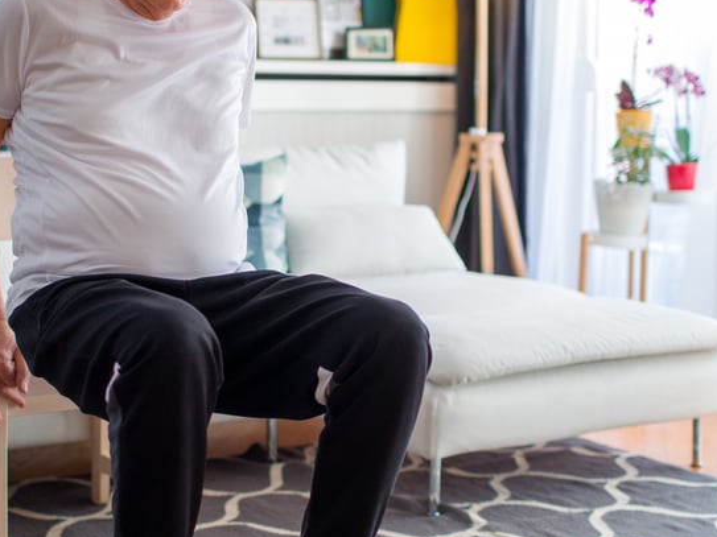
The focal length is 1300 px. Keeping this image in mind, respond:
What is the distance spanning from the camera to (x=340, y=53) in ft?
14.8

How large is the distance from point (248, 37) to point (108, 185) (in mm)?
358

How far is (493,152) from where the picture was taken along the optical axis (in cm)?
417

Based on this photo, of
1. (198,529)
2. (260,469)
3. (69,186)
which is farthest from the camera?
(260,469)

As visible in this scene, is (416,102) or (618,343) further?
(416,102)

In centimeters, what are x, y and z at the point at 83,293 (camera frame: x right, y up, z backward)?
(-37, -3, -173)

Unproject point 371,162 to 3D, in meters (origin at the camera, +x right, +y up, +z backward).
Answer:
(0.04, 0.31, -3.85)

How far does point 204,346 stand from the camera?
63.6 inches

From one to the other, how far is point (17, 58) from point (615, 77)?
2810 mm

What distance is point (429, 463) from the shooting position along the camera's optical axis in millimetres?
2952

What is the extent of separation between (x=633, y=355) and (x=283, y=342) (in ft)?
4.59

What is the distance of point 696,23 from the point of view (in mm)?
4016

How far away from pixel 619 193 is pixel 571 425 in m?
1.06

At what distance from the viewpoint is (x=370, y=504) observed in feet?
5.72

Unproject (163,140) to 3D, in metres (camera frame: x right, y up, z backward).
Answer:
(-0.28, 0.19, -1.88)

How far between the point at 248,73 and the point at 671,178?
203 cm

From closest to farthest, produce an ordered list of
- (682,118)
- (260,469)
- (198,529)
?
(198,529) < (260,469) < (682,118)

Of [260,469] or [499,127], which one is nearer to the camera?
[260,469]

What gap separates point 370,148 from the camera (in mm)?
3903

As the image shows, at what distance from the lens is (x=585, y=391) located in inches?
114

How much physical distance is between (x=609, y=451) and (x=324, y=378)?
68.0 inches

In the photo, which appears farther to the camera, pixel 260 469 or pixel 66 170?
pixel 260 469

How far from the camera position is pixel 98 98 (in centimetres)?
184
